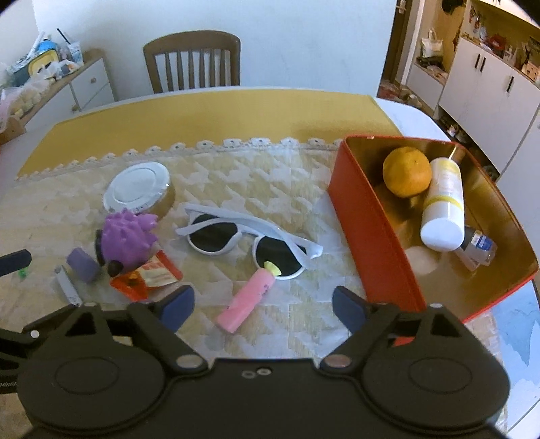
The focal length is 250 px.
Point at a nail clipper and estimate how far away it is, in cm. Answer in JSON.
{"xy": [68, 287], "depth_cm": 17.5}
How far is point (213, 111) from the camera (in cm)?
34.5
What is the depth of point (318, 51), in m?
0.873
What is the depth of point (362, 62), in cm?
90.6
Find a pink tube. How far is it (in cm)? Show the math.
Position in the image: (245, 301)
Endpoints: (223, 329), (274, 264)
Size in pixels = sqrt((274 - 223)^2 + (329 - 264)^2) = 83 px
Actual size ≈ 6.1 cm
Depth = focal length * actual size / size in pixels = 250 * 6.1 / 83 = 18.4 cm
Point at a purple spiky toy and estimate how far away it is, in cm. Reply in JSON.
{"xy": [130, 236], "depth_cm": 17.2}
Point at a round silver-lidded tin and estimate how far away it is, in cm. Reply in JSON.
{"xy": [140, 189], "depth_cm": 22.0}
